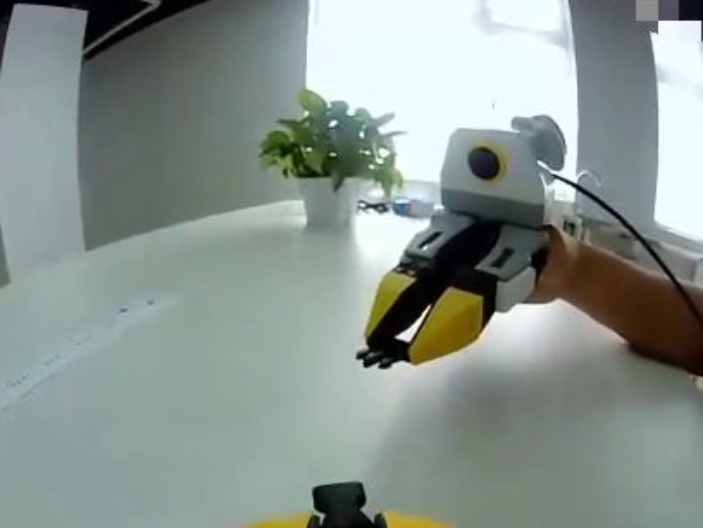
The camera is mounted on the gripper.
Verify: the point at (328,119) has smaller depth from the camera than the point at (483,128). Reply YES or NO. NO
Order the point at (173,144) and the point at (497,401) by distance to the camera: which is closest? That's the point at (497,401).
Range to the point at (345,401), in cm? 22.1cm.
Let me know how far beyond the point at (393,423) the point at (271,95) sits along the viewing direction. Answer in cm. About 211.8cm.
